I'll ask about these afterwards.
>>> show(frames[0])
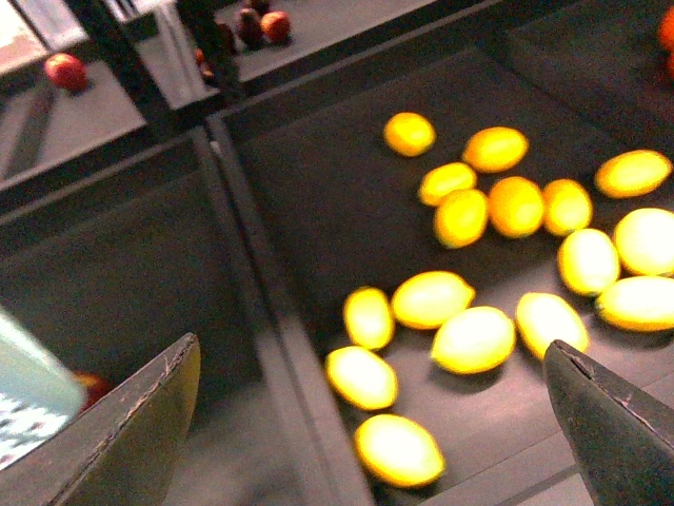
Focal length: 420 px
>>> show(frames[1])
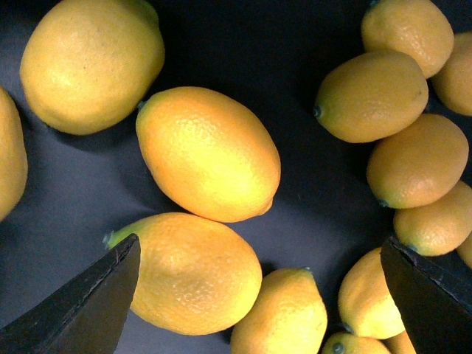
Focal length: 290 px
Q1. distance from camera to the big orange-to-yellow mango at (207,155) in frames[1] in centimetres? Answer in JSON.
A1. {"estimate_cm": 13.7}

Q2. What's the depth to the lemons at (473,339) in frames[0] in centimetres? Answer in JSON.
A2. {"estimate_cm": 42.3}

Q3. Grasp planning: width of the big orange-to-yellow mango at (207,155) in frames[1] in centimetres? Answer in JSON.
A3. {"estimate_cm": 8.0}

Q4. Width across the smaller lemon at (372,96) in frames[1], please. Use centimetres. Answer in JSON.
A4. {"estimate_cm": 7.5}

